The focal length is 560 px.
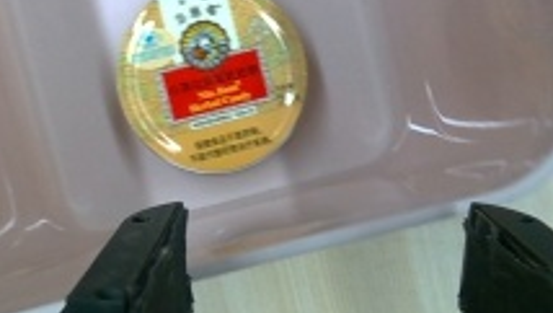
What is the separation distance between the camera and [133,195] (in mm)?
228

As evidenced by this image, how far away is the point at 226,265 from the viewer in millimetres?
88

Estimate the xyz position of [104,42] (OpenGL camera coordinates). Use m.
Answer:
(-0.069, 0.045, -0.229)

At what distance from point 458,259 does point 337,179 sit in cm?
6.3

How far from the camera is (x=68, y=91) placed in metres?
0.228

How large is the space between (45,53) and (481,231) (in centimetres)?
19.3

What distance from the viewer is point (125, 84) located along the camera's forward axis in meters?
0.206

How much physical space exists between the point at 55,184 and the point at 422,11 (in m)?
0.165

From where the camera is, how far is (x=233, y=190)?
0.231m

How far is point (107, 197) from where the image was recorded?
22.7cm

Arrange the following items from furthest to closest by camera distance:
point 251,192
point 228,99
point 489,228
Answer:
1. point 251,192
2. point 228,99
3. point 489,228

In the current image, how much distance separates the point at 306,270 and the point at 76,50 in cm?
12.9

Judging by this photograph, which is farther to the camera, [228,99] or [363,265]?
[363,265]

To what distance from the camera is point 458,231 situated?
238 millimetres

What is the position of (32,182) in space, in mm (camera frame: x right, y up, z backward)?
(-99, -11, -226)

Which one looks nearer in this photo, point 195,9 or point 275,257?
point 275,257

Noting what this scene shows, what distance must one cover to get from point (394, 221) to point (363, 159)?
135 mm

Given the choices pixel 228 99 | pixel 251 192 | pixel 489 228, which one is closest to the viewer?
pixel 489 228

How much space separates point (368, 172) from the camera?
0.236 meters

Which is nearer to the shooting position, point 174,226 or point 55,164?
point 174,226

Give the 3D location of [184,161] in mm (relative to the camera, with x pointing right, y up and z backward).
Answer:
(-34, -2, -207)

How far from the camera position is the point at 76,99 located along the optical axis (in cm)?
22.8
